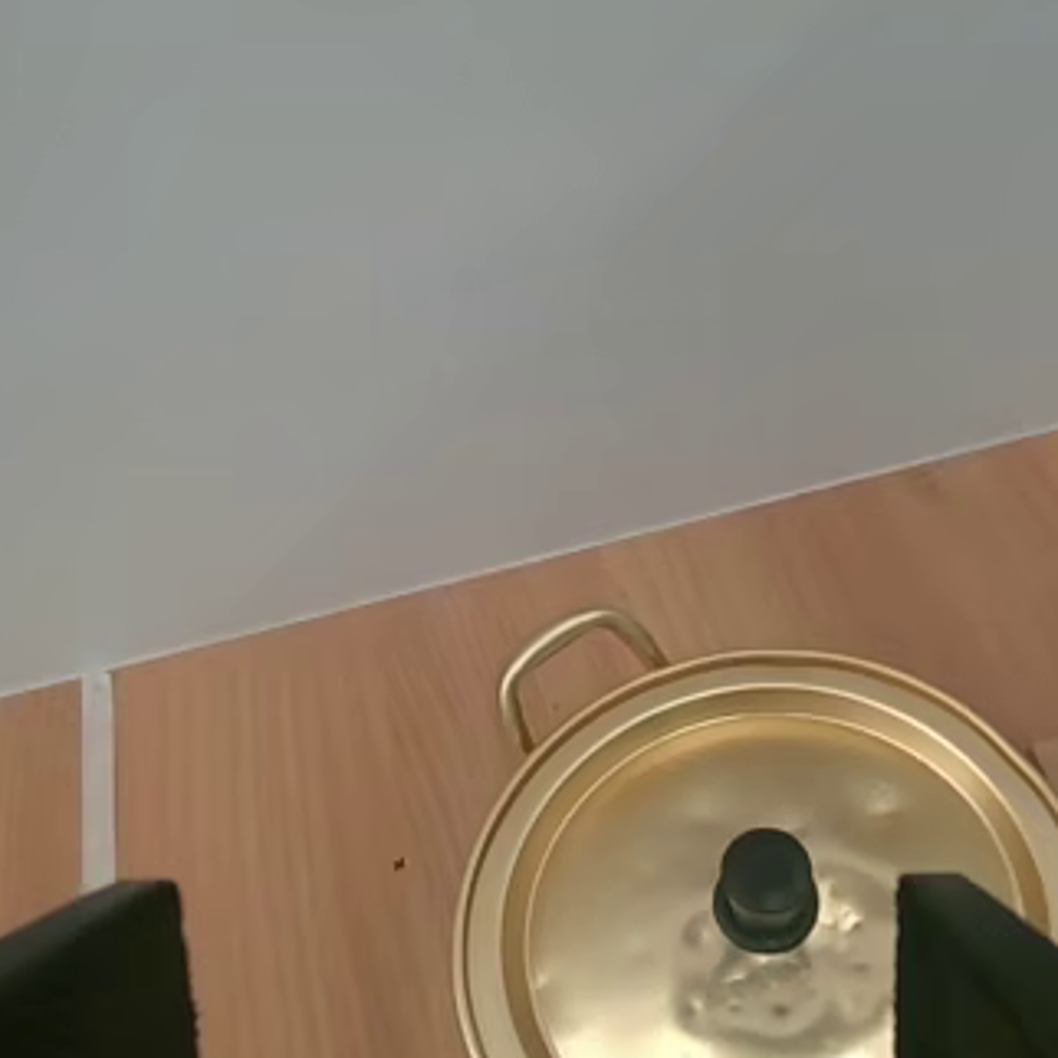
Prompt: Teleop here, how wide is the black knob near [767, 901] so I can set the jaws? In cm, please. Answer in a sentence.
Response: Side to side, the width of the black knob near [767, 901] is about 2.6cm.

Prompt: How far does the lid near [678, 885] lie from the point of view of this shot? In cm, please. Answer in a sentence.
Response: The picture puts the lid near [678, 885] at a depth of 34.6cm.

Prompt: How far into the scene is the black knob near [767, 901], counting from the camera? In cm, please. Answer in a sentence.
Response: Along the camera's viewing axis, the black knob near [767, 901] is 31.7cm out.

